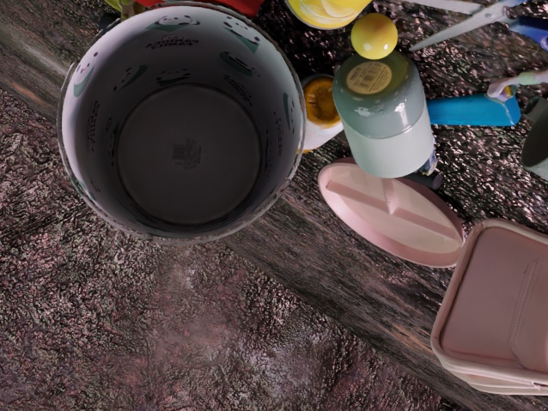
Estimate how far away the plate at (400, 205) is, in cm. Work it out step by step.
Endpoints: (318, 174), (462, 246)
True size ≈ 22.5 cm
Size in the image = √((462 − 318)² + (246 − 174)²) = 161 px
Focal length ≈ 790 px
Distance = focal length × true size / size in the image = 790 × 22.5 / 161 = 110.4 cm
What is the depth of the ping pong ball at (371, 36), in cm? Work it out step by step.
Endpoints: (350, 36), (398, 36)
True size ≈ 4.1 cm
Size in the image = 398 − 350 = 48 px
Distance = focal length × true size / size in the image = 790 × 4.1 / 48 = 67.5 cm
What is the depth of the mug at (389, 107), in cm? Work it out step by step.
Endpoints: (393, 51), (393, 178)
True size ≈ 12.1 cm
Size in the image = 178 − 51 = 127 px
Distance = focal length × true size / size in the image = 790 × 12.1 / 127 = 75.3 cm
